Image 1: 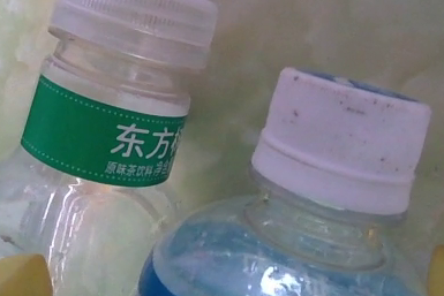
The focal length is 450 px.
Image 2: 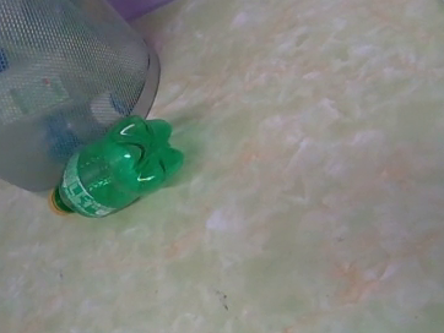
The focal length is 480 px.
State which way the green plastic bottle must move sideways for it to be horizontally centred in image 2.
right

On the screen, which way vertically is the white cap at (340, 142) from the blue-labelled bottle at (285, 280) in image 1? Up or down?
up

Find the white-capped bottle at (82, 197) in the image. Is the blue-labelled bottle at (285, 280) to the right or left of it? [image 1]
right

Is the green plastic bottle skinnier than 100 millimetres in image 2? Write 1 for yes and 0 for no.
1

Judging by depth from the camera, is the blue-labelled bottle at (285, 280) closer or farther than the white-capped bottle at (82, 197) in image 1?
closer

